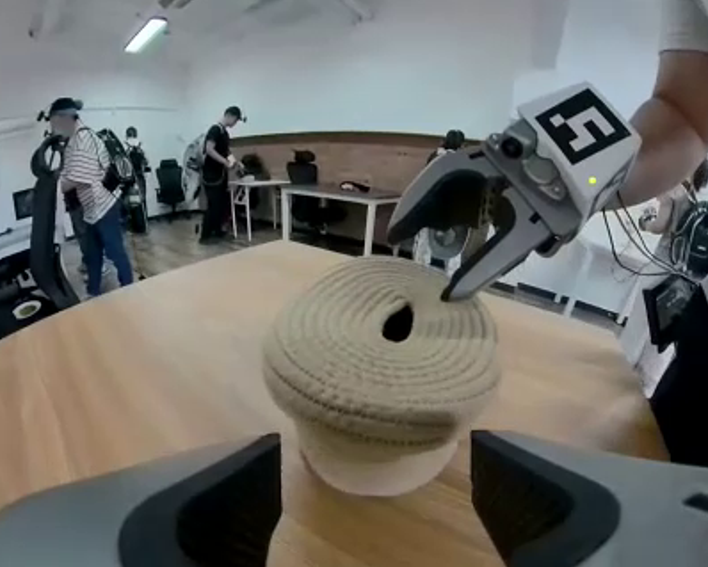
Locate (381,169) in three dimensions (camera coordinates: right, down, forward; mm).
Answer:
(305, -1324, 3003)

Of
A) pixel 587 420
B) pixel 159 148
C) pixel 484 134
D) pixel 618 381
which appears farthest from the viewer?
pixel 159 148

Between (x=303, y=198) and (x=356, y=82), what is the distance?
4.933ft

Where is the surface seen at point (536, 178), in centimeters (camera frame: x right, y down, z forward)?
(13.4, -8.1, 17.0)

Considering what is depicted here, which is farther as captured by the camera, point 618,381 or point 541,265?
point 541,265

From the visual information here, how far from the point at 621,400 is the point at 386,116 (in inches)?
125.76

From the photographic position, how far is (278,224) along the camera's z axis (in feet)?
13.173

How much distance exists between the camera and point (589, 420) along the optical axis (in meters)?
0.206

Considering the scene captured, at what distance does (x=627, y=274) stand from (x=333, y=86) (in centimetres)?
382.1

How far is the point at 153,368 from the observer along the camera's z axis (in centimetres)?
24.8

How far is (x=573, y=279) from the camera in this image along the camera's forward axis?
2210 mm

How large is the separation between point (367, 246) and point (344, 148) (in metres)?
1.433

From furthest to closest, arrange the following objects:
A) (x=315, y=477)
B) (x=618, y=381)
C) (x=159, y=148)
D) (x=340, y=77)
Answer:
(x=159, y=148)
(x=340, y=77)
(x=618, y=381)
(x=315, y=477)

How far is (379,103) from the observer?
8.868 ft

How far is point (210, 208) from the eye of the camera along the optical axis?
10.092 feet

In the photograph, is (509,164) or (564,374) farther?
(564,374)

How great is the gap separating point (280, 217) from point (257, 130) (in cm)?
135.7

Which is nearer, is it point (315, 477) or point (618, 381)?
point (315, 477)

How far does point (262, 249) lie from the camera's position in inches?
24.84

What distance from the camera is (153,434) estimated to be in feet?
0.582

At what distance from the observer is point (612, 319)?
2.082 m

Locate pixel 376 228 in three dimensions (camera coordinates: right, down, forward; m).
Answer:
(0.263, -0.667, 3.205)

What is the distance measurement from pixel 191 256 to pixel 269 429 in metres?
3.072
